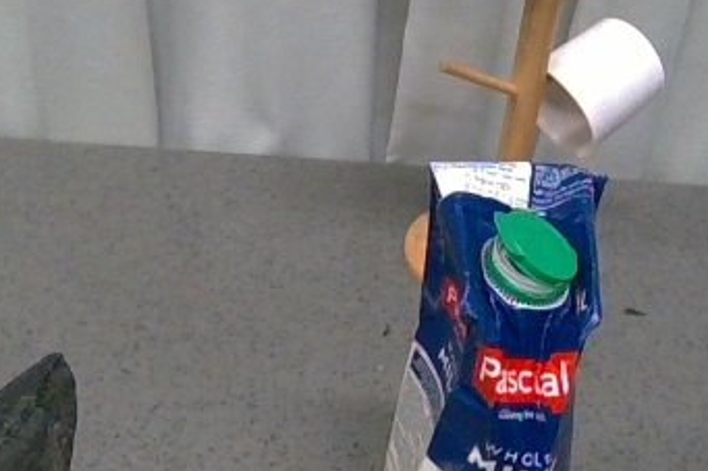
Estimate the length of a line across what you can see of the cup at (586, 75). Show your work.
Real size ≈ 6.3 cm
Edge pixels: (561, 47), (626, 120)
Size in pixels = √((626 − 561)² + (120 − 47)²) = 98 px
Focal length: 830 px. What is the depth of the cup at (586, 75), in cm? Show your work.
Distance = focal length × real size ÷ size in pixels = 830 × 6.3 ÷ 98 = 53.4 cm
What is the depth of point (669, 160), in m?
0.715
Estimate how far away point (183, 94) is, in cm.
70.4
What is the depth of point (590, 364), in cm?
52.1
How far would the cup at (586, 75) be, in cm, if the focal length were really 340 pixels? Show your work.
Distance = focal length × real size ÷ size in pixels = 340 × 6.3 ÷ 98 = 21.9 cm
